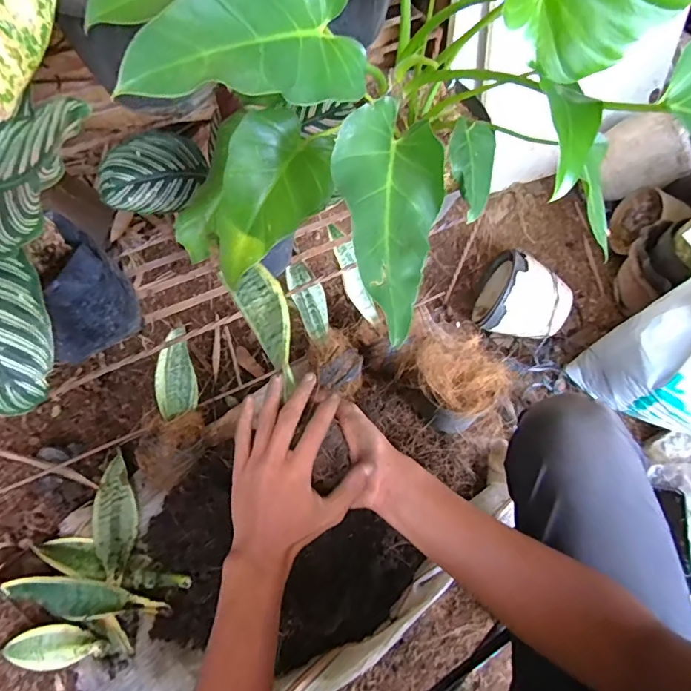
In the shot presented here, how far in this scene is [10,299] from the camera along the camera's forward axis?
41.3 cm

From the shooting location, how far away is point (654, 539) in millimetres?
426

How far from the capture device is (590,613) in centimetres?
37.2

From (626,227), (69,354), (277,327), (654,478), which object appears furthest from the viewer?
(626,227)

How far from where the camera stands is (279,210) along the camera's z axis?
0.46 m

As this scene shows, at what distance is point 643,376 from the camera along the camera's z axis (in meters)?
0.81

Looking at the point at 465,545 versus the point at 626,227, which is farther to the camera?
the point at 626,227

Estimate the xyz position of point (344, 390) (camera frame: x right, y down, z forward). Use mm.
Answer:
(-2, 85, 897)

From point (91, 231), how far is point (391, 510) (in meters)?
1.00

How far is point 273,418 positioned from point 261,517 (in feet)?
0.28

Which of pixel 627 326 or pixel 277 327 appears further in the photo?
pixel 627 326

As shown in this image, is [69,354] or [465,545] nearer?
[465,545]

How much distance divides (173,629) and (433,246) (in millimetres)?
965

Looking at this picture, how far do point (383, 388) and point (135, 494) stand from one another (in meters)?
0.50

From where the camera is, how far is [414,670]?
0.73 meters

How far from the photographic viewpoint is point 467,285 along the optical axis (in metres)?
1.14

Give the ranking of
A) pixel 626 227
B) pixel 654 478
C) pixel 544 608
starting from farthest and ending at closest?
pixel 626 227
pixel 654 478
pixel 544 608

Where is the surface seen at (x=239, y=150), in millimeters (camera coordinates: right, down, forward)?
(-104, -192, 463)

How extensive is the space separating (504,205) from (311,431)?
101.3cm

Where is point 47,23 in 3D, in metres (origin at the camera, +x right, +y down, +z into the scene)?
(-0.215, -0.233, 0.341)

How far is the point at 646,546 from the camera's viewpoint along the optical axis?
423 mm

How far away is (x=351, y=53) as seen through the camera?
38.7 cm

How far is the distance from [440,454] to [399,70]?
61.9 cm
